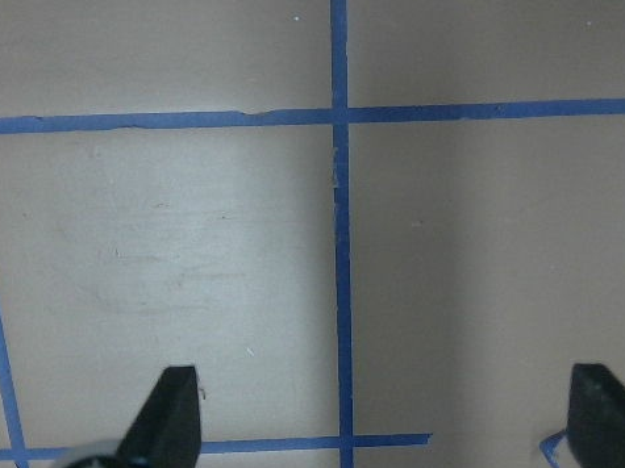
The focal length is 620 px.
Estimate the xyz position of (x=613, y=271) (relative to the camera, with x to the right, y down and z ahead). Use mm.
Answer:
(207, 26, 415)

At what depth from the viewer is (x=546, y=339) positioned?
1.409 ft

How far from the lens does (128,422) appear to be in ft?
1.478

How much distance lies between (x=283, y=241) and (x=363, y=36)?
0.461 feet

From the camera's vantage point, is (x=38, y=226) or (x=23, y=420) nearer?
(x=38, y=226)

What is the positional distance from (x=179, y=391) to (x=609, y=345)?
1.266 feet

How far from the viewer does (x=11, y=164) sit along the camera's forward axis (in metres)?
0.398

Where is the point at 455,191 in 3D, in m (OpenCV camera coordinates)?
(0.094, -0.028, 0.400)

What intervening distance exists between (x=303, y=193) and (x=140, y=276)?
0.124 meters

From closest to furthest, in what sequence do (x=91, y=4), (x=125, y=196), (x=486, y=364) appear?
1. (x=91, y=4)
2. (x=125, y=196)
3. (x=486, y=364)

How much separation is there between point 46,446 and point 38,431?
1.3 cm

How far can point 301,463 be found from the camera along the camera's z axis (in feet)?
1.507

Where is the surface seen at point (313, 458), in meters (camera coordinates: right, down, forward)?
(0.001, 0.166, 0.458)

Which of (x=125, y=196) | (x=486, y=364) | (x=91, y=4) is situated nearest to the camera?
(x=91, y=4)

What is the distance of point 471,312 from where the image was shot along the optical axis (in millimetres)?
424

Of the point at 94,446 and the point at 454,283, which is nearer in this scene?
the point at 454,283

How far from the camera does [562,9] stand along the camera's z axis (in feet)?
1.206

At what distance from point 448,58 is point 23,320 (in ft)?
1.086

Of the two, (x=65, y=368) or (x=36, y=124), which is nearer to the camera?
(x=36, y=124)

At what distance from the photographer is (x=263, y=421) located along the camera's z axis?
0.450 metres

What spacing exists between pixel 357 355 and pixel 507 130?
18.4cm

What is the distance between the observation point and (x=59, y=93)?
15.18 inches

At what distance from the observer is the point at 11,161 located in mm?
398
